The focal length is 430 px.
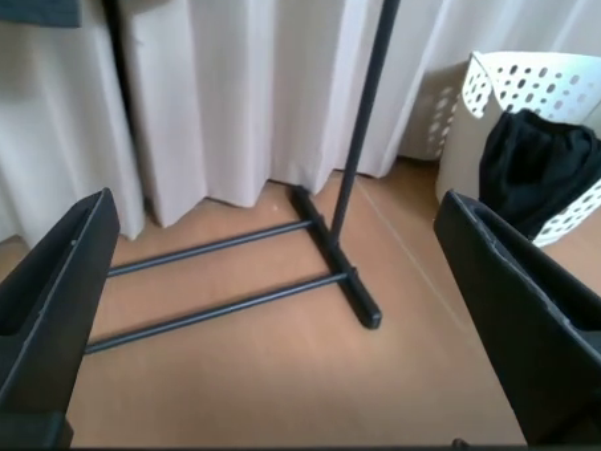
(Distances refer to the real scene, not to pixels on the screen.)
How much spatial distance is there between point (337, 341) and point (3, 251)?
2.550 ft

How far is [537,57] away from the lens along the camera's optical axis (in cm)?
112.3

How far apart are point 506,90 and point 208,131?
0.769 meters

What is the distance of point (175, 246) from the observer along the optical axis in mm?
995

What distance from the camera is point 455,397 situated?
2.754 feet

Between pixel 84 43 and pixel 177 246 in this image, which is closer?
pixel 84 43

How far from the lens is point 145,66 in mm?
705

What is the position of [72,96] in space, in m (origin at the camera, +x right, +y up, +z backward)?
(-0.407, 0.231, -0.731)

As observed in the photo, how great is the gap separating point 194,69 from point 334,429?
2.331ft

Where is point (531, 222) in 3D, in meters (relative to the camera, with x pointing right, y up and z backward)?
(0.451, 0.006, -0.917)

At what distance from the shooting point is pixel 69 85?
71.6 cm

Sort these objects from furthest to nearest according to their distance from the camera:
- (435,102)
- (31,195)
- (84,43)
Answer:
1. (435,102)
2. (31,195)
3. (84,43)

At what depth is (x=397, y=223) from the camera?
1.137 metres

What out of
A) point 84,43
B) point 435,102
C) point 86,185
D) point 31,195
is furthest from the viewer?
point 435,102

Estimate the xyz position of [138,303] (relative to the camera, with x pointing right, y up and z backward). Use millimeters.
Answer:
(-343, -165, -885)

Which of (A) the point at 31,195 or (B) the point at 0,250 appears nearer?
(A) the point at 31,195

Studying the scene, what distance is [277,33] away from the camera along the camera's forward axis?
853mm

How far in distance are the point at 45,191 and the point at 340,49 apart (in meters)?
0.639

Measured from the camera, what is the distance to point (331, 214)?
113.3 centimetres

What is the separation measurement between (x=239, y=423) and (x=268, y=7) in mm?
747

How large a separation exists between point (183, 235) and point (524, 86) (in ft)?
3.062

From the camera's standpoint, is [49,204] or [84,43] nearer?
[84,43]

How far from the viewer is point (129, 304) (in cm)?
88.0
